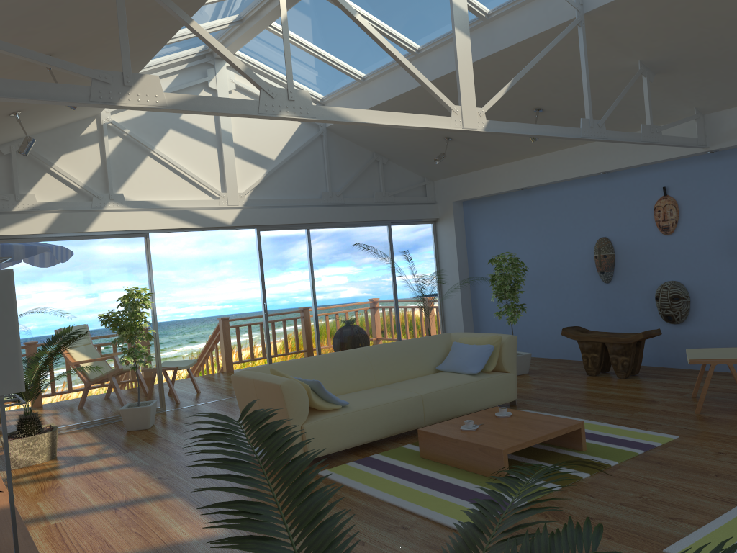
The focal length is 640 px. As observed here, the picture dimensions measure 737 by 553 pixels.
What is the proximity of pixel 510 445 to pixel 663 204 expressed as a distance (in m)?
4.03

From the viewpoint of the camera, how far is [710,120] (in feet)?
20.2

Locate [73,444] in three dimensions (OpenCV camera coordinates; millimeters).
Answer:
(-2708, 1544, 5864)

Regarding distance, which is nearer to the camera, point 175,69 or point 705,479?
point 705,479

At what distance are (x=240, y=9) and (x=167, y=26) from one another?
1950mm

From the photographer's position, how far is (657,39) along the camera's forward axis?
525cm

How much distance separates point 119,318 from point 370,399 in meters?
2.91

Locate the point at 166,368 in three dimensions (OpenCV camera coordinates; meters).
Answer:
(-2.36, 1.07, 7.45)

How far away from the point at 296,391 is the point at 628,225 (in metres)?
4.56

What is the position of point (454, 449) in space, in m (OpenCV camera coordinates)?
(0.56, 1.14, 4.19)

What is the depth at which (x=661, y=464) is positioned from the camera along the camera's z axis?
12.9 feet

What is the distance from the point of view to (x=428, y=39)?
21.3 ft

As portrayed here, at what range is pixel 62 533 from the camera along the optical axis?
3708 mm

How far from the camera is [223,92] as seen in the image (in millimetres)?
7525

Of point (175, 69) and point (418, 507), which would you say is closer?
point (418, 507)

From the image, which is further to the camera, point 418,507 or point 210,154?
point 210,154

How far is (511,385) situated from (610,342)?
156 cm

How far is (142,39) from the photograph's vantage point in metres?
4.56

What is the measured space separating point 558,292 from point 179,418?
15.5 feet

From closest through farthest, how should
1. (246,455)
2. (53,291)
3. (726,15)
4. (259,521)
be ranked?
1. (259,521)
2. (246,455)
3. (726,15)
4. (53,291)

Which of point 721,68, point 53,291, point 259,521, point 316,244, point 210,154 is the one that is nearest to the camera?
point 259,521

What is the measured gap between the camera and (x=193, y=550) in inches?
130

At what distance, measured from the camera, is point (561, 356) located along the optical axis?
805 centimetres
